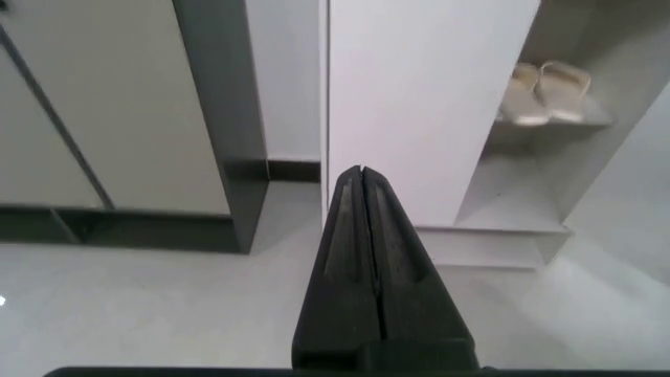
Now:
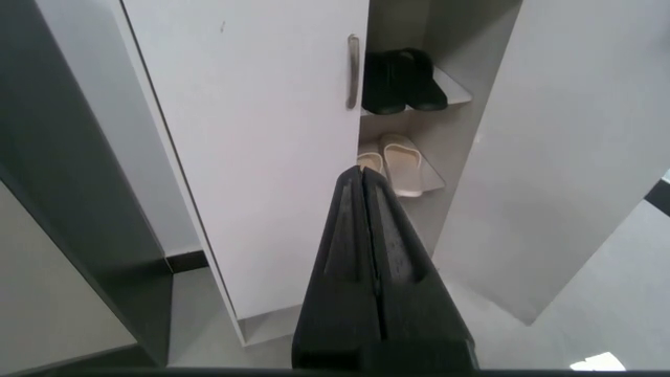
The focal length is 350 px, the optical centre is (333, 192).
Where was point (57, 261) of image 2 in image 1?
[188, 76]
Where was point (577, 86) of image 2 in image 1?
out of view
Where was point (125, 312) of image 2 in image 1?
[228, 173]
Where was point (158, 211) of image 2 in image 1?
[274, 105]
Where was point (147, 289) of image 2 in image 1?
[248, 173]
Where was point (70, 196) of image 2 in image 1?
[213, 23]
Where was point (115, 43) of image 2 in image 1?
out of view
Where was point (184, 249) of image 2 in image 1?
[286, 158]
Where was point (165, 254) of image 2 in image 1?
[267, 157]
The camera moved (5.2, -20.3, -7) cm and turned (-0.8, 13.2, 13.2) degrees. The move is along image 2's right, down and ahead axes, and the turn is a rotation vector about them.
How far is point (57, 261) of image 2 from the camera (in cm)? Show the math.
In image 1: (188, 76)
Lens distortion: small
Without the rotation = (188, 76) rotated by (0.8, -13.2, -13.2) degrees = (53, 105)
Shift in y = 105 - 261 = -156 px
Pixels from centre = 105 - 192 = -87 px
Depth = (focal length · move down - pixels from centre · move ahead) / shift = (350 · (-20.3) - (-87) · (-7)) / (-156) = (-7105 - 609) / (-156) = -7714 / (-156) = 49.4 cm
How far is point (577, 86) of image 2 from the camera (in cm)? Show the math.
In image 1: out of view, so can't triangulate
Depth ≈ 47.1 cm
